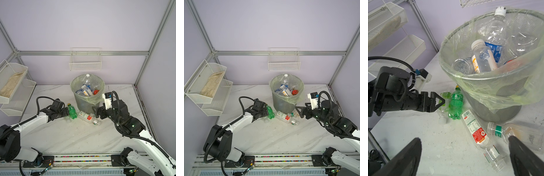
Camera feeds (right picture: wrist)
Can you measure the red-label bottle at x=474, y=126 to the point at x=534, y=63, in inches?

10.3 in

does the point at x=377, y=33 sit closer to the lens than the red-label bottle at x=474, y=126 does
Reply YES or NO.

NO

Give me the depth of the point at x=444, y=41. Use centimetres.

29.7 cm

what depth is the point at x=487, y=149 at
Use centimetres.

30.8 cm

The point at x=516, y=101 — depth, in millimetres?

185 mm

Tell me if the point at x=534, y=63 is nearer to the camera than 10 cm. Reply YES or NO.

NO

